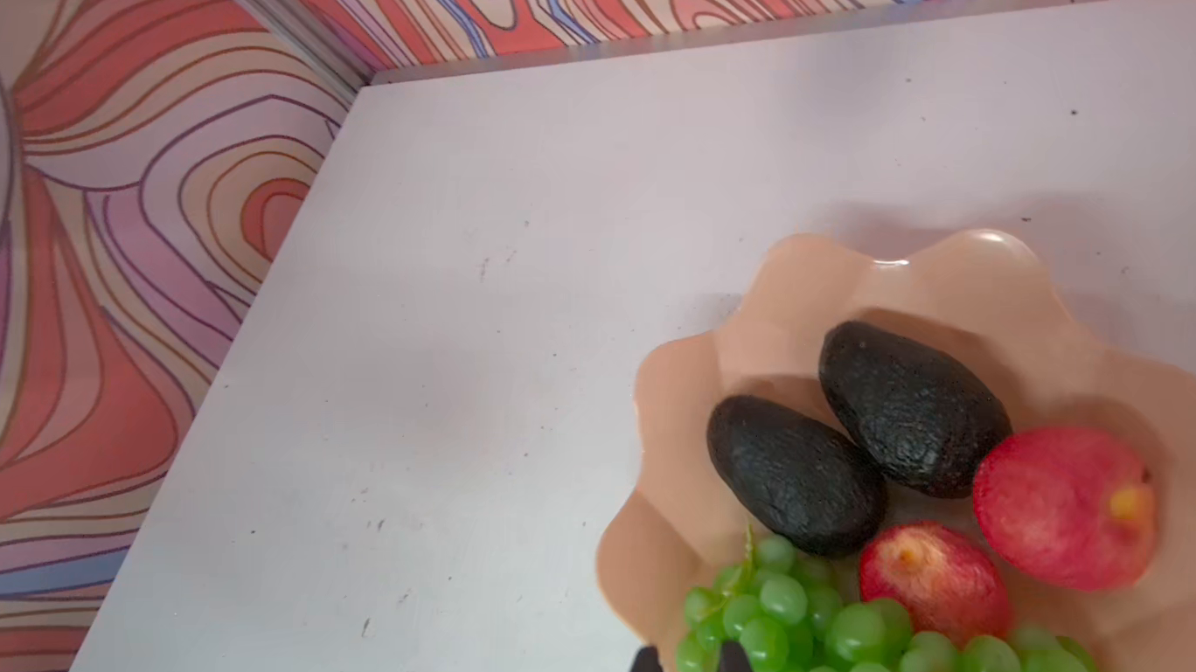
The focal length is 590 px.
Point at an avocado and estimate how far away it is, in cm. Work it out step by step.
Pixel: (914, 405)
Edges: (870, 455), (940, 351)
Size in pixels = sqrt((940 - 870)**2 + (455 - 351)**2) = 125 px
True size ~ 5.6 cm
Depth = focal length * true size / size in pixels = 590 * 5.6 / 125 = 26.4 cm
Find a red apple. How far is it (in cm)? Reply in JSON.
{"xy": [1065, 497], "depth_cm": 20.7}
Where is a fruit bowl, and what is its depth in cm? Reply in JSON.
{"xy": [966, 296], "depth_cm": 27.8}
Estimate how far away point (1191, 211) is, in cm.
29.5
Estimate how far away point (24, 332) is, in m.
0.518
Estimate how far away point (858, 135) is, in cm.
39.0
